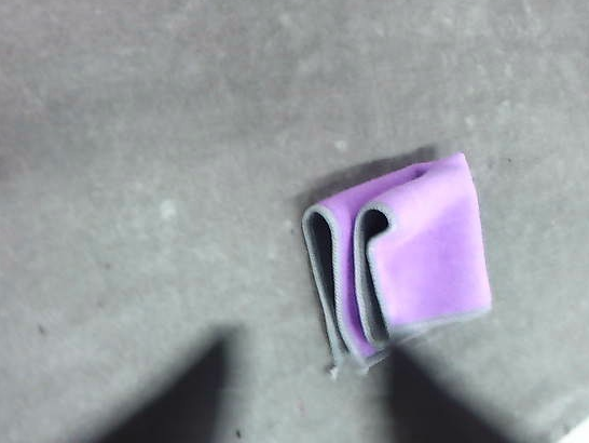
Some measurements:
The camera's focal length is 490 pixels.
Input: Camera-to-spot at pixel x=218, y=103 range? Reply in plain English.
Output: It's roughly 0.295 m from the lens.
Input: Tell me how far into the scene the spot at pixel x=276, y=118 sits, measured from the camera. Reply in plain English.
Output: I'd estimate 0.312 m.
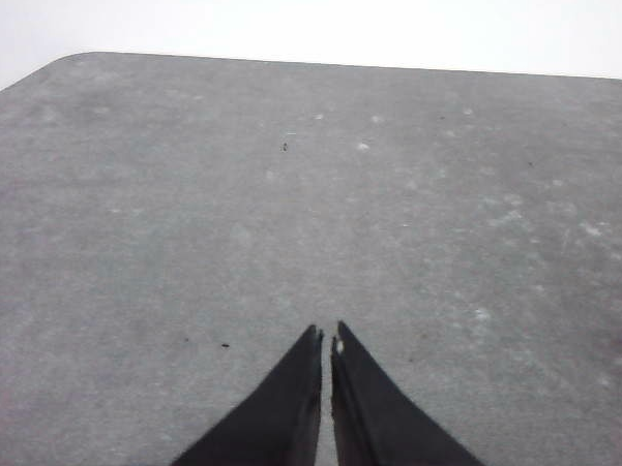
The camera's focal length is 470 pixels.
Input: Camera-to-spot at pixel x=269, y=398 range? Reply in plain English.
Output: It's roughly 0.087 m from the lens.
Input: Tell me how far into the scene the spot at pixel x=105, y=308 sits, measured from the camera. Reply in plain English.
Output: I'd estimate 0.282 m.
